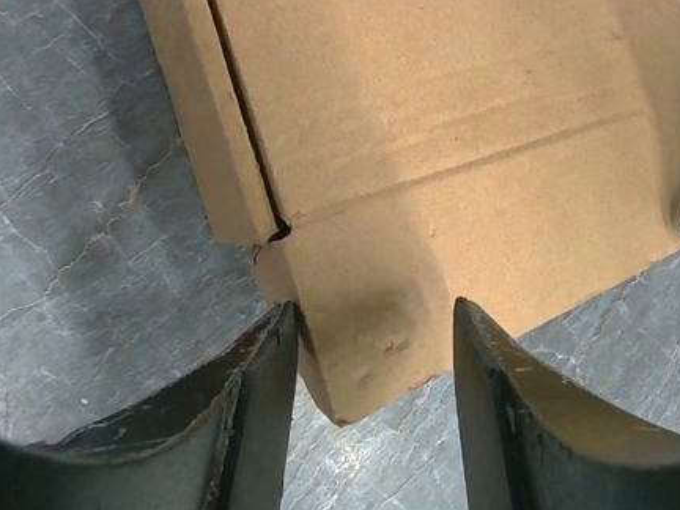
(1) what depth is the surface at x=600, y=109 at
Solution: 18.4 cm
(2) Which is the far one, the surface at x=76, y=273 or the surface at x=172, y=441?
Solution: the surface at x=76, y=273
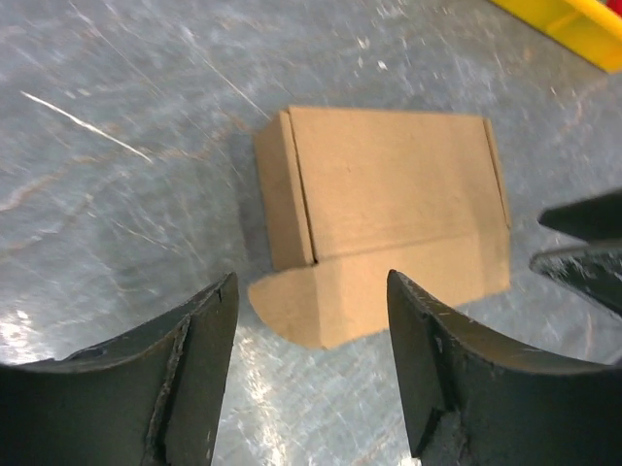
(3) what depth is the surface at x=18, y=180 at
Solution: 19.4 cm
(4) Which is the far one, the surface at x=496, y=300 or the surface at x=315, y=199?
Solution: the surface at x=496, y=300
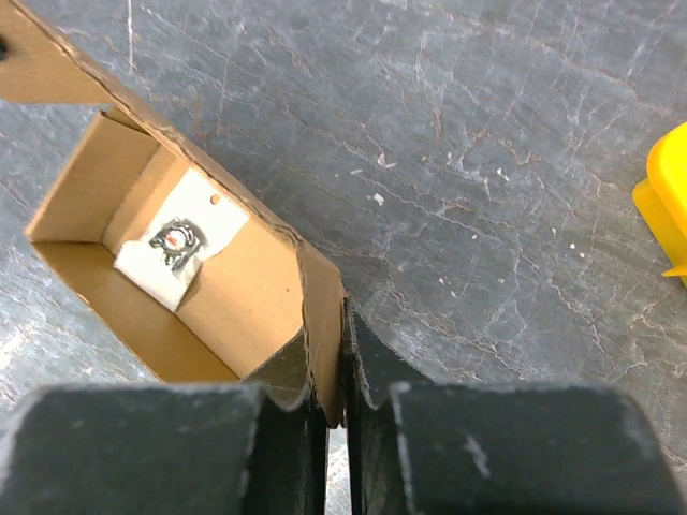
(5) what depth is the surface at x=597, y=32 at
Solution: 25.1 cm
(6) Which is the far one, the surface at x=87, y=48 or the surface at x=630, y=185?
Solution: the surface at x=87, y=48
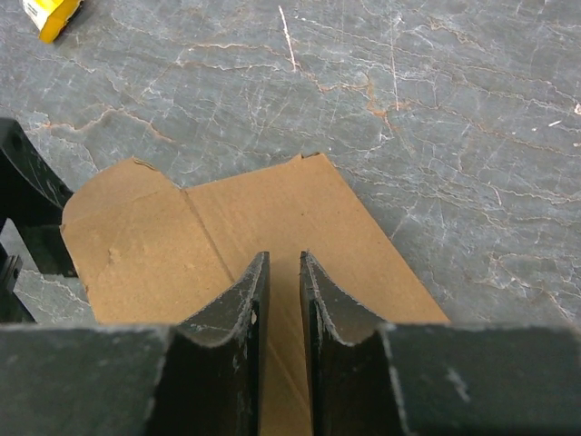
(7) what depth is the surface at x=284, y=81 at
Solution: 28.8 cm
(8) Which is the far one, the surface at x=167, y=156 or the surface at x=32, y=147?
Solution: the surface at x=167, y=156
